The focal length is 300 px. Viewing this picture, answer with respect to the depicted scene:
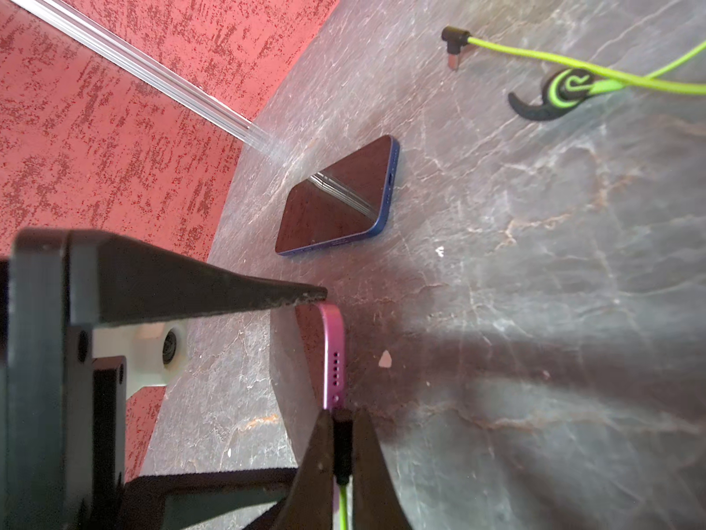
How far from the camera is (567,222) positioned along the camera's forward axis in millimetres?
114

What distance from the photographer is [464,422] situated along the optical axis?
119 millimetres

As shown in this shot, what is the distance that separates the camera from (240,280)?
3.57 inches

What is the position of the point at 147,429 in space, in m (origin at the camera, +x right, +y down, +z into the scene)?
(-0.367, 0.272, 0.513)

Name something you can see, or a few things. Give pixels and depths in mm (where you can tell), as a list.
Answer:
- blue phone (340,197): 230 mm
- thin lime cable (343,504)
- small black plug (343,440): 87 mm

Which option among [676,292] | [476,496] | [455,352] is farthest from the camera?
[455,352]

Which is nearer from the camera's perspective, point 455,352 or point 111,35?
point 455,352

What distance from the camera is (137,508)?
0.11m

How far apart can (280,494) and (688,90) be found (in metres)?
0.20

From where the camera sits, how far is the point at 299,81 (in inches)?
18.45

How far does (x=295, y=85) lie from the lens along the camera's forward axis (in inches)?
18.74

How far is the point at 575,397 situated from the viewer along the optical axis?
97 millimetres

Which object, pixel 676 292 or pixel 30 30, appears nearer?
pixel 676 292

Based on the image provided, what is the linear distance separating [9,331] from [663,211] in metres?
0.17

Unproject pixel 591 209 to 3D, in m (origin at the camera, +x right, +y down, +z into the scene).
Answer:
(0.084, -0.018, 0.109)

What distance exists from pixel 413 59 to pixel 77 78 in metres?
0.66

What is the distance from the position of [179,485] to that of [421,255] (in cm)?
14.7

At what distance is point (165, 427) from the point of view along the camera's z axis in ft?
1.43
